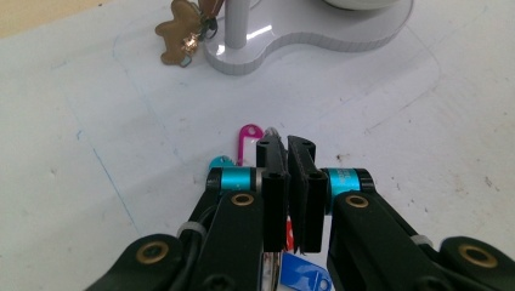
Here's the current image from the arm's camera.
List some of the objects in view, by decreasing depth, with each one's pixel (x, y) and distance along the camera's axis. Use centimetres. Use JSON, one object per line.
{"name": "brown bear keychain", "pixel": [191, 23], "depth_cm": 22.8}
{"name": "red plastic key tag", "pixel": [252, 133], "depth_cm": 22.8}

